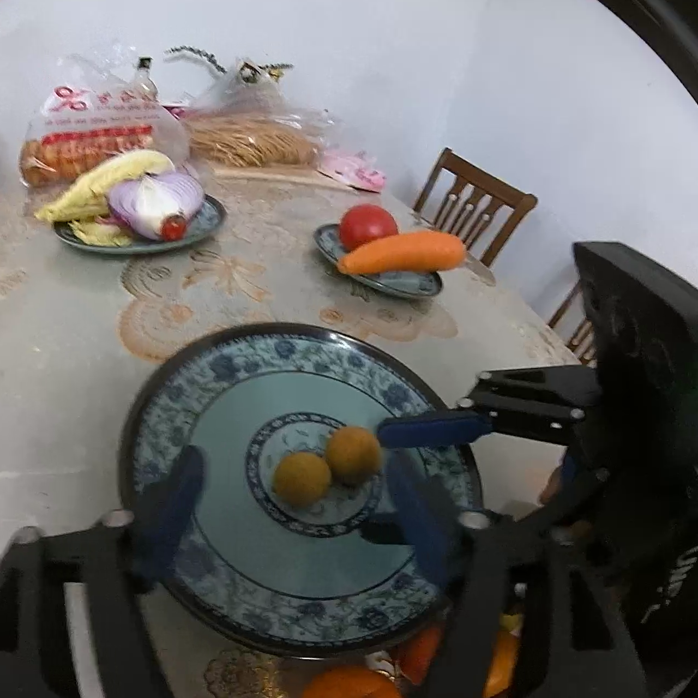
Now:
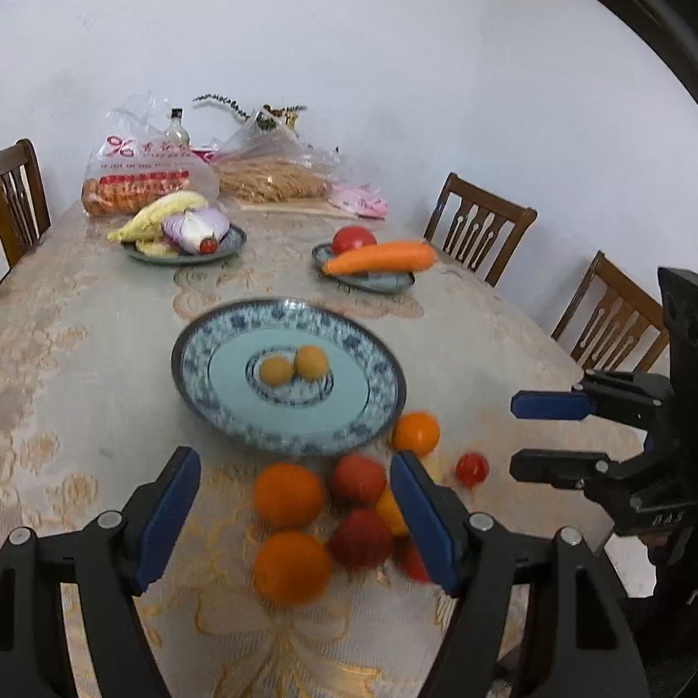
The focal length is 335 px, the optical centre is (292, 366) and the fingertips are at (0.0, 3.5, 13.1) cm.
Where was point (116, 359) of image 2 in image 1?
[35, 439]
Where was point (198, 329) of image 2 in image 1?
[159, 394]
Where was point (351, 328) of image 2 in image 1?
[394, 373]
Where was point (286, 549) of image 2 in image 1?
out of view
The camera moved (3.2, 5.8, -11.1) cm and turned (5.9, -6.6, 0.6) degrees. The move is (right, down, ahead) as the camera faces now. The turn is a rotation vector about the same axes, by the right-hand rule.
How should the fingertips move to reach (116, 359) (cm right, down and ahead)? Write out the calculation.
In image 1: (35, 439)
Lens distortion: too large to triangulate
Depth ≈ 24.2 cm
Right of the camera ≈ -14.1 cm
Down from the camera ≈ -0.5 cm
Offset = (right, down, depth) − fingertips = (-14.1, -0.5, 24.2) − (0.0, 3.5, 13.1) = (-14.1, -4.0, 11.1) cm
Between the fingers? no
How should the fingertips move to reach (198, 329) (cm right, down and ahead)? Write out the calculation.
In image 1: (159, 394)
Lens distortion: small
Without the rotation = (159, 394) rotated by (-5.9, 6.6, -0.6) degrees = (201, 429)
Parallax in y = 429 − 329 = 100 px
Pixels from centre = 429 − 366 = 63 px
Depth = (focal length × move down − pixels from centre × move ahead) / parallax = (335 × 5.8 − 63 × (-11.1)) / 100 = (1943 − (-699.3)) / 100 = 2642.3 / 100 = 26.4 cm
Right of the camera ≈ -7.7 cm
Down from the camera ≈ -3.0 cm
Offset = (right, down, depth) − fingertips = (-7.7, -3.0, 26.4) − (0.0, 3.5, 13.1) = (-7.7, -6.5, 13.3) cm
Between the fingers? no
